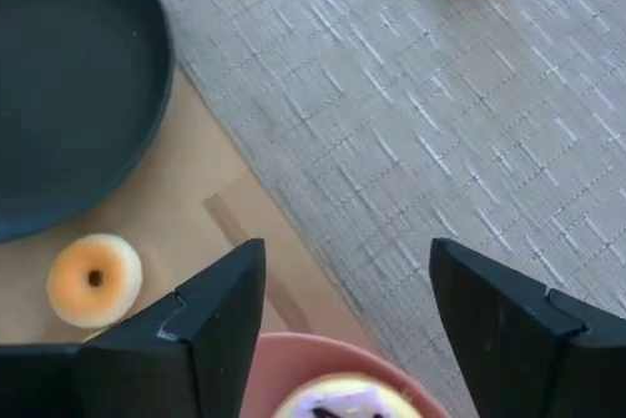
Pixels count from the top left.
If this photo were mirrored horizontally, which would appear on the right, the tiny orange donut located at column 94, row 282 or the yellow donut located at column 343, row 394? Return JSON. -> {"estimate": "the tiny orange donut"}
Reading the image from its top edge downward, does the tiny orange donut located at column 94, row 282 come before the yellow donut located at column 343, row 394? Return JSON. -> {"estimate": "yes"}
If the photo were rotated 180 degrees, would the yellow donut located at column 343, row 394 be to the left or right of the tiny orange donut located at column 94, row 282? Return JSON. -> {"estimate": "left"}
